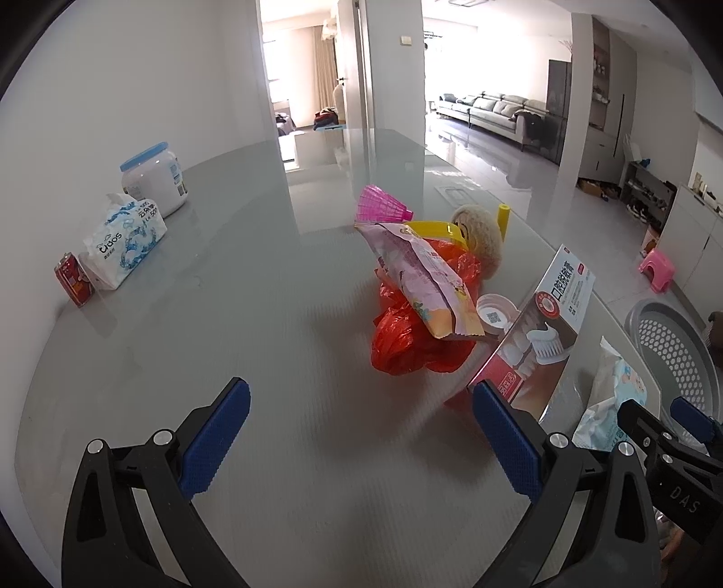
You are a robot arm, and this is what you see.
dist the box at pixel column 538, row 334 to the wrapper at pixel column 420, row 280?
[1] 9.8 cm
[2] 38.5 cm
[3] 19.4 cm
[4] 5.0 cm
1
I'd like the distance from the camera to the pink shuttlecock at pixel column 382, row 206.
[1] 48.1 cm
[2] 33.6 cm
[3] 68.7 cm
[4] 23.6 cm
2
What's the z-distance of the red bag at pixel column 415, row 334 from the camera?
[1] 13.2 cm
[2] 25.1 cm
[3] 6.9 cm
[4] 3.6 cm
1
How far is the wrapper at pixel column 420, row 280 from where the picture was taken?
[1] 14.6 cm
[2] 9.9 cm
1
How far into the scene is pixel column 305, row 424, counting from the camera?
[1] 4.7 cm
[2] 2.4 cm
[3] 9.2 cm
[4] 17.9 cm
4
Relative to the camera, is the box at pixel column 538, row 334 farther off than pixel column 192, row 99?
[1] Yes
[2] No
2
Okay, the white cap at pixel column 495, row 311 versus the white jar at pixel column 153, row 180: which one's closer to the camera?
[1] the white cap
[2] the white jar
1
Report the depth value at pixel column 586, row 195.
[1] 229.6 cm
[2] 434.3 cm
1
